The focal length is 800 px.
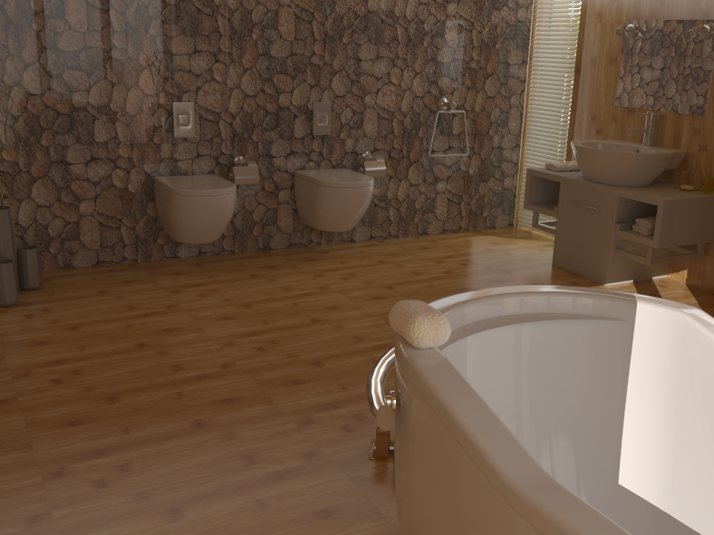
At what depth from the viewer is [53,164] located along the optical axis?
4.44 metres

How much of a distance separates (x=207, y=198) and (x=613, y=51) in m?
2.72

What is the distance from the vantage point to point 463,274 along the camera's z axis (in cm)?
477

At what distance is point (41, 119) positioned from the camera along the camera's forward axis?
14.3 feet

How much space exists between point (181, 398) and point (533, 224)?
293 centimetres

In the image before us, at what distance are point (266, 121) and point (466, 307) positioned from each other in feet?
10.6

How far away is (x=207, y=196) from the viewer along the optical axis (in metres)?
4.36

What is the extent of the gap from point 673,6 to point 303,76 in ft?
7.31

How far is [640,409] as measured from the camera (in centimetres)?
207

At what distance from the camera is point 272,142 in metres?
4.99

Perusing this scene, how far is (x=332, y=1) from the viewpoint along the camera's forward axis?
16.2 feet

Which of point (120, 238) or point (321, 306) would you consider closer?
point (321, 306)

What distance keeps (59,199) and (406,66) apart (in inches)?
91.4

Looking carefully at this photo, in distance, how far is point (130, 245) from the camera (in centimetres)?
474

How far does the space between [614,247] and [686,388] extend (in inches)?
107

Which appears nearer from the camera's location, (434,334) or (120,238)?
(434,334)

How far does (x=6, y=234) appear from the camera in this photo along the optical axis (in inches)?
159

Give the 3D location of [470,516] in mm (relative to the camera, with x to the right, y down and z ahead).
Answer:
(210, 461, 1474)

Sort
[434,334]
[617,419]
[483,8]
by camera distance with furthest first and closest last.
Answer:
[483,8]
[617,419]
[434,334]

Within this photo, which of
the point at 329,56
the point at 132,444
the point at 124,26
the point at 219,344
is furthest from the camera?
the point at 329,56

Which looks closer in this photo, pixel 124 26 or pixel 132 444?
pixel 132 444

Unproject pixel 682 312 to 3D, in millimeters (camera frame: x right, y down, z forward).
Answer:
(813, 113, 1975)

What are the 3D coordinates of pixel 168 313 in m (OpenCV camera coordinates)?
(-0.92, 0.23, 3.95)
